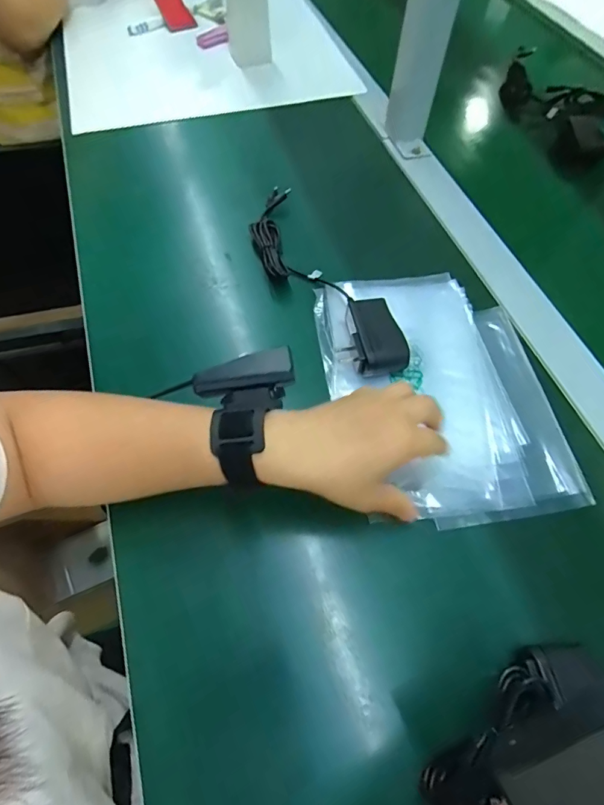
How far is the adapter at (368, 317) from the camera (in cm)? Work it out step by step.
Endpoints: (261, 214), (399, 374)
Physical size: about 21.1 cm
Size in pixels = sqrt((399 - 261)^2 + (374 - 214)^2) = 211 px
Focal length: about 430 px
Distance = focal length * physical size / size in pixels = 430 * 21.1 / 211 = 43.0 cm
